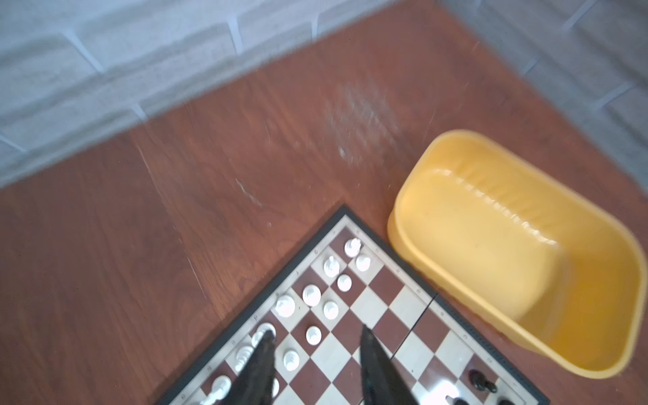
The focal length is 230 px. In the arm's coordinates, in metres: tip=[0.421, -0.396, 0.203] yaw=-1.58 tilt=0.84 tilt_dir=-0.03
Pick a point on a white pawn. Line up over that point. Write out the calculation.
White pawn: at (313, 335)
Where the gripper would land: (312, 321)
Offset right in the image: about 0.000 m
Offset up in the image: about -0.013 m
Image right, in the arm's axes = (cos(yaw), sin(yaw)) = (cos(-1.58), sin(-1.58)) = (-0.009, -1.000)
Image up, in the arm's axes = (-sin(yaw), cos(yaw)) = (1.000, -0.009)
Move = offset right * image right + offset up * image up = 0.000 * (-0.009, -1.000) + (-0.013) * (1.000, -0.009) = (-0.013, 0.000) m
Target = tip + move = (0.421, -0.396) + (-0.013, 0.000) = (0.408, -0.396) m
Length of the move = sqrt((-0.013)^2 + 0.000^2) = 0.013 m
Lined up before the move (within 0.02 m)? 0.013 < 0.02, so yes
